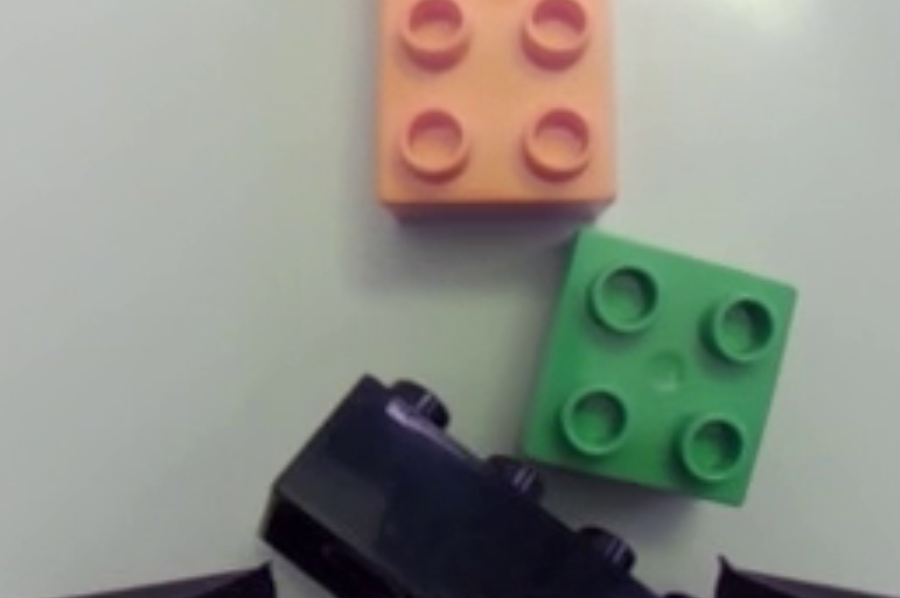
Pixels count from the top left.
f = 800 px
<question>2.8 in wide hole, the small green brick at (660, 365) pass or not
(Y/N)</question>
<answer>Y</answer>
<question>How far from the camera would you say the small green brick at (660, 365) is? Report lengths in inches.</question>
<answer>I'd say 4.0 in.</answer>
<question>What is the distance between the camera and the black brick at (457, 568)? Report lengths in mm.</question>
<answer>It's about 96 mm away.</answer>
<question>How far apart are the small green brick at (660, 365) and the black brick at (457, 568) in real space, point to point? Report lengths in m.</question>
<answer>Estimated: 0.037 m.</answer>
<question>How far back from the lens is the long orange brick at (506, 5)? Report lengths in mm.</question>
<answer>Close to 99 mm.</answer>
